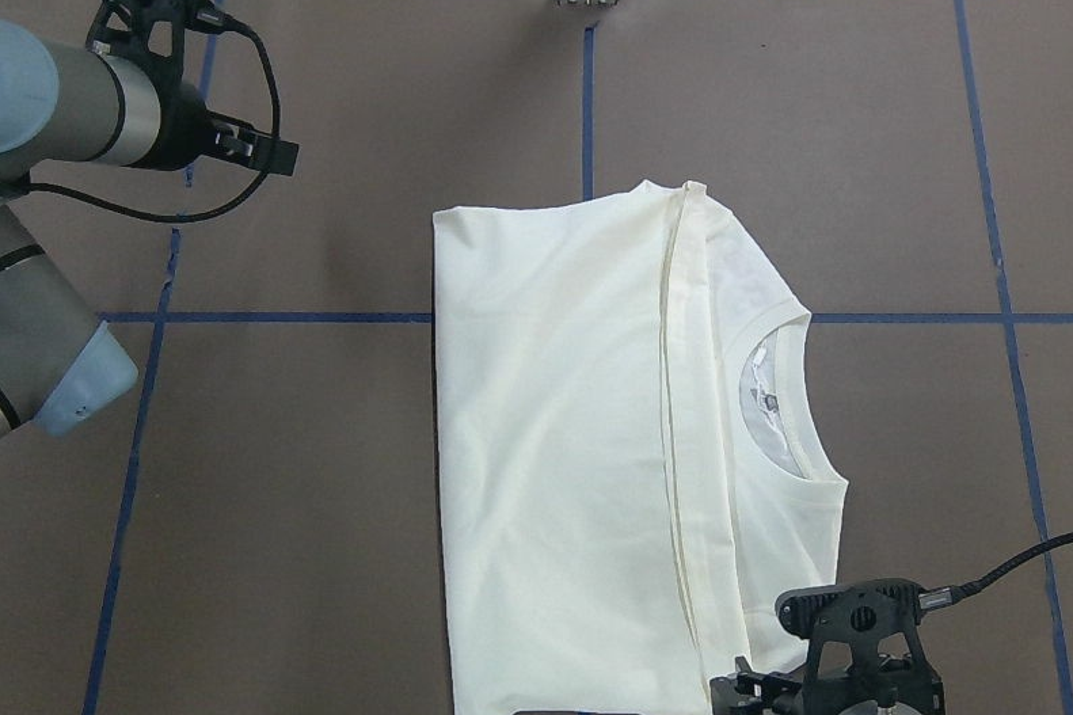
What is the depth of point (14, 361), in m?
0.60
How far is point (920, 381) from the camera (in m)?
0.88
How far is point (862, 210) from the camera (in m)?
0.94
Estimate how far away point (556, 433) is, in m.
0.85
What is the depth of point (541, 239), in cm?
90.1
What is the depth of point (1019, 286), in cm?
91.3
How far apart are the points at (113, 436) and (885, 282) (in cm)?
73.0
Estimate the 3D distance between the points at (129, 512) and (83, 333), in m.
0.24
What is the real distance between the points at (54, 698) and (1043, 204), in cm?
100.2
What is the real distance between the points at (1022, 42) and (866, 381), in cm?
44.8
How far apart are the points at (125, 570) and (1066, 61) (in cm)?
105.8
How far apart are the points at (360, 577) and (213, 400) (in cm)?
21.8
